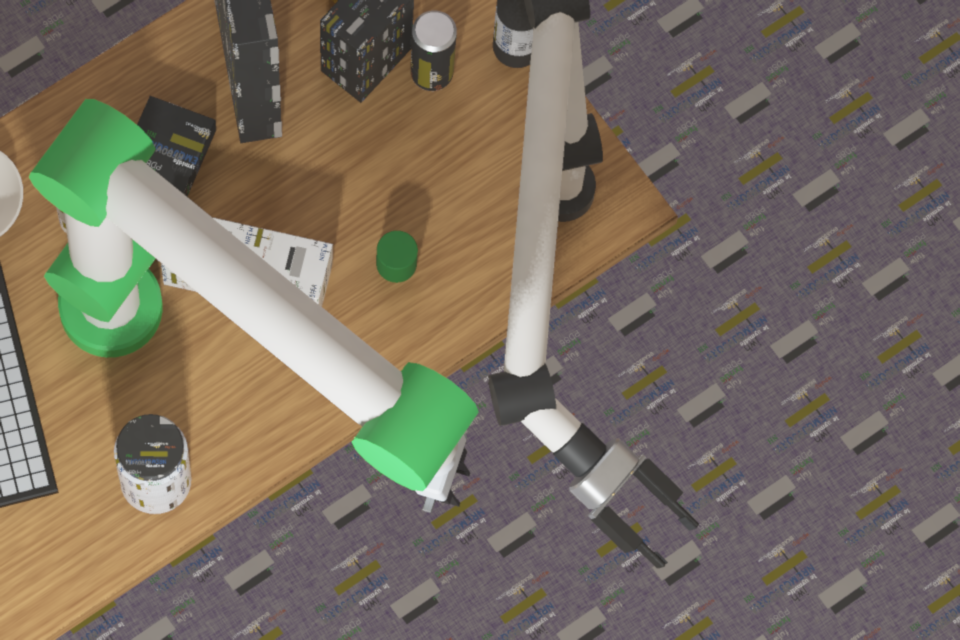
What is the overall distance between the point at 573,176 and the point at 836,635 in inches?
44.30

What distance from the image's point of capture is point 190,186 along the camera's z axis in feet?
14.681

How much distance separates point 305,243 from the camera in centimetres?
439.1

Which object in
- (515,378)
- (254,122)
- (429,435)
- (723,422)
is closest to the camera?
(429,435)

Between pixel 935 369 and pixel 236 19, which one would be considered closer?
pixel 236 19

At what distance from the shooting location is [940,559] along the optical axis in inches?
207.96

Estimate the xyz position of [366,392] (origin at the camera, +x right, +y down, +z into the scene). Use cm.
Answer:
(-11.9, 7.6, 388.6)

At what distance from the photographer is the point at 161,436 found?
4.234 m

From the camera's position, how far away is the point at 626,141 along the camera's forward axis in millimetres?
5468

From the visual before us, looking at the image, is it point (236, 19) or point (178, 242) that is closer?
point (178, 242)

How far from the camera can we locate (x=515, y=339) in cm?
414.8

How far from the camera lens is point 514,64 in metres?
4.539

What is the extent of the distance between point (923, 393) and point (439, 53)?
124.1cm

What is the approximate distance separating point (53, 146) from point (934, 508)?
1823 millimetres

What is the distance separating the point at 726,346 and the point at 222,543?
2.569ft

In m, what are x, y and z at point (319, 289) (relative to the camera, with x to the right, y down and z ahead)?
(-0.189, -0.036, 4.374)

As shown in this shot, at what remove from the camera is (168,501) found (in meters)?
4.313

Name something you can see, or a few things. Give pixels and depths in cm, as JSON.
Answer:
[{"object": "can", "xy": [433, 50], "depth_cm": 441.2}, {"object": "jar", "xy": [152, 464], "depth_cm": 422.3}]
